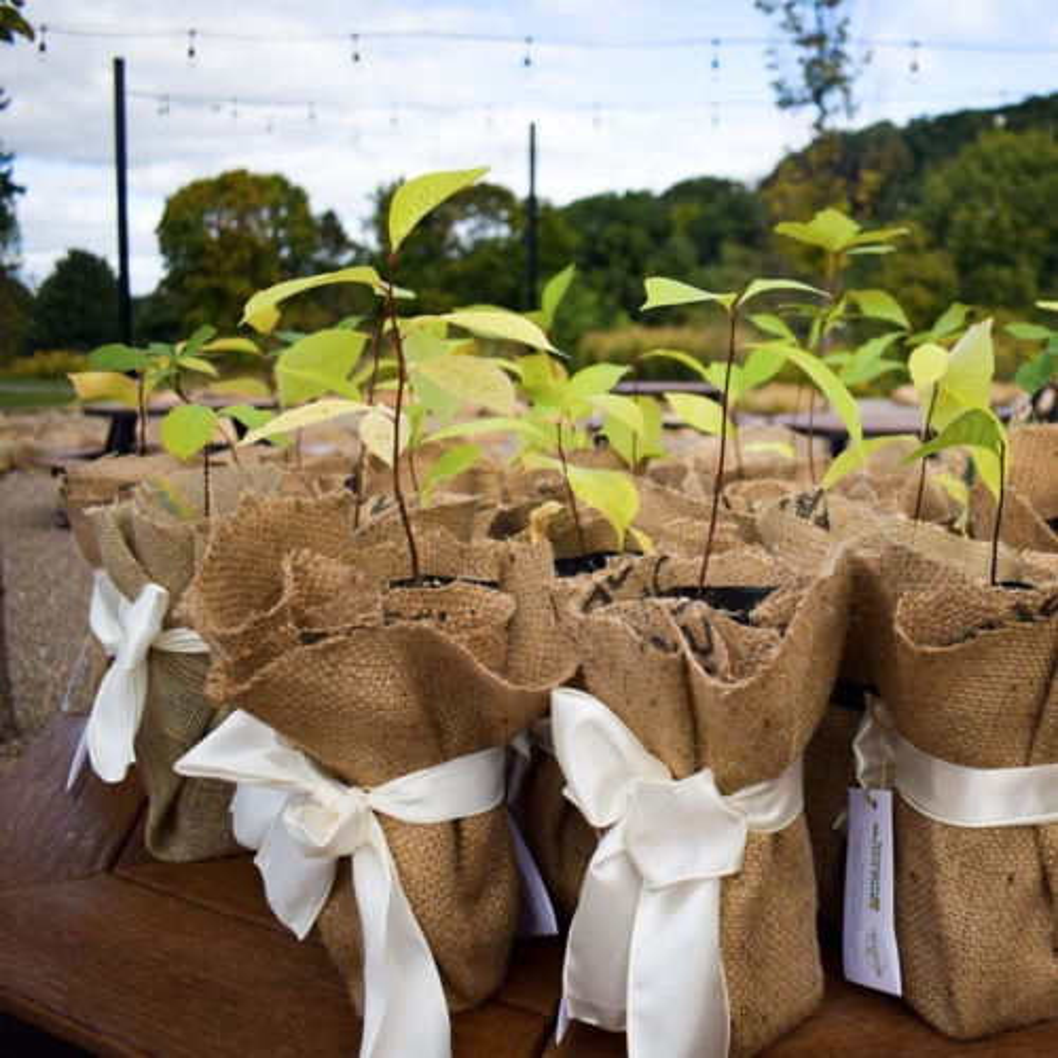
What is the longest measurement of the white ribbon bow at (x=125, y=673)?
About 4 inches.

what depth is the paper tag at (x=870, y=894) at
About 28 inches.

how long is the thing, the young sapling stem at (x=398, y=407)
About 5 inches.

